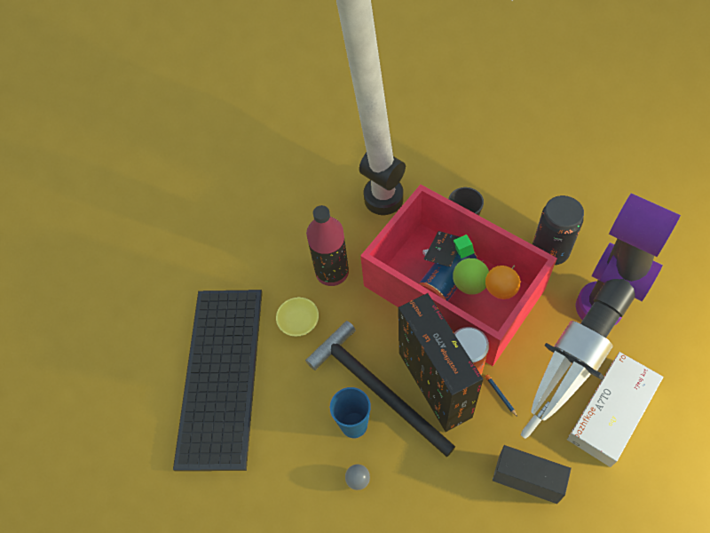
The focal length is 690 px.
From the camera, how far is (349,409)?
1.240m

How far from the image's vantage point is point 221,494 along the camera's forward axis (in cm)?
120.3

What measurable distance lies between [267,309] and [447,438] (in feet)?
1.420

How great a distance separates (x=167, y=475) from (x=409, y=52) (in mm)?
1128

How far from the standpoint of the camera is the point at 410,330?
1.131 m

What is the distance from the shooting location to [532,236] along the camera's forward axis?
142.4cm

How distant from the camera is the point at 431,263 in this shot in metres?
1.404

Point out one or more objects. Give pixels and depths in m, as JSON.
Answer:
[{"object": "box", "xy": [532, 474], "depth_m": 1.119}, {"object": "cup", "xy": [351, 411], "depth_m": 1.250}, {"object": "bottle", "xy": [327, 248], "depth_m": 1.270}, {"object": "jar", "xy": [559, 226], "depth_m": 1.270}]

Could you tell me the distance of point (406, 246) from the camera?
1428mm

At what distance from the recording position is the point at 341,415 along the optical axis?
1.232 meters

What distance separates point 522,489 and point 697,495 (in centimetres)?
29.1

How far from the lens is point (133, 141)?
5.325ft

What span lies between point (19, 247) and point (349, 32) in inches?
35.78

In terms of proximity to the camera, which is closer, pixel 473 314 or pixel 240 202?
pixel 473 314

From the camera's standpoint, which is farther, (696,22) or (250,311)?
(696,22)

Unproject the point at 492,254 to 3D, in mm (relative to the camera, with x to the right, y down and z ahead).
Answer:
(273, -24, 1368)

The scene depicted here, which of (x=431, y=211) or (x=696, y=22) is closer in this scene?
(x=431, y=211)

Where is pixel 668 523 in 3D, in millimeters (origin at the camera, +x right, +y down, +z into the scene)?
(517, 424, 1134)
